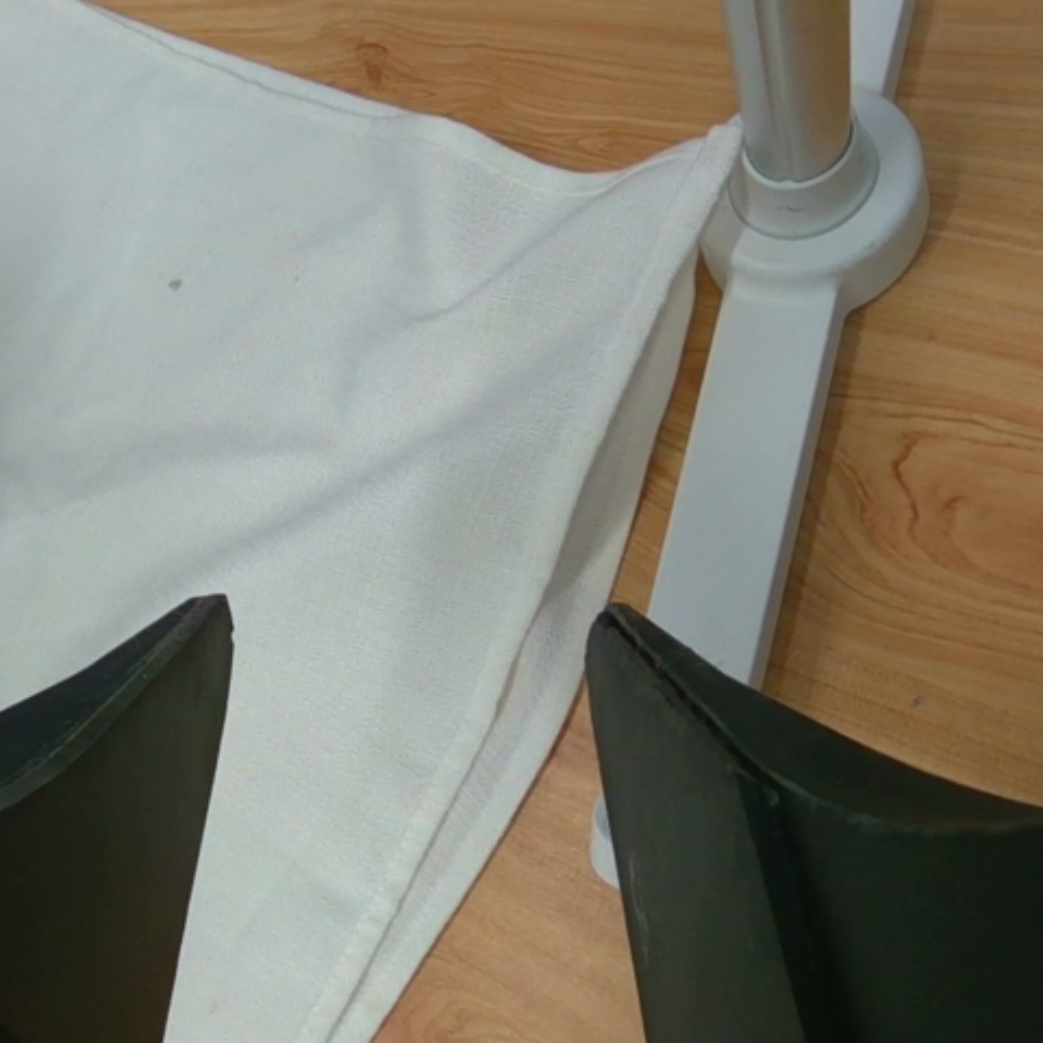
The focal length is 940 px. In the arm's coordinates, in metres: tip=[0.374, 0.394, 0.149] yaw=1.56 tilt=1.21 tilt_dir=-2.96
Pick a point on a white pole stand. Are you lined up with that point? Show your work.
White pole stand: at (807, 240)
Where the gripper would land if lowered straight down: (625, 692)
Error right in the picture: about 0.063 m
Error up in the picture: about 0.108 m
Picture right, in the arm's axes = (cos(yaw), sin(yaw)) = (cos(1.56), sin(1.56)) = (0.011, 1.000)
Picture up, in the arm's axes = (-sin(yaw), cos(yaw)) = (-1.000, 0.011)
Move = error right * picture right + error up * picture up = 0.063 * (0.011, 1.000) + 0.108 * (-1.000, 0.011) = (-0.107, 0.064) m
Goal = tip + move = (0.374, 0.394) + (-0.107, 0.064) = (0.267, 0.458) m
Distance to move = sqrt((-0.107)^2 + 0.064^2) = 0.125 m
Lined up (within 0.02 m)? 0.125 >= 0.02, so no
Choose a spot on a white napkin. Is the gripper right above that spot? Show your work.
White napkin: at (327, 320)
Where the gripper would land if lowered straight down: (625, 692)
Error right in the picture: about -0.095 m
Error up in the picture: about 0.133 m
Picture right, in the arm's axes = (cos(yaw), sin(yaw)) = (cos(1.56), sin(1.56)) = (0.011, 1.000)
Picture up, in the arm's axes = (-sin(yaw), cos(yaw)) = (-1.000, 0.011)
Move = error right * picture right + error up * picture up = -0.095 * (0.011, 1.000) + 0.133 * (-1.000, 0.011) = (-0.134, -0.094) m
Goal = tip + move = (0.374, 0.394) + (-0.134, -0.094) = (0.240, 0.300) m
Distance to move = sqrt((-0.134)^2 + (-0.094)^2) = 0.164 m
Lined up (within 0.02 m)? 0.164 >= 0.02, so no
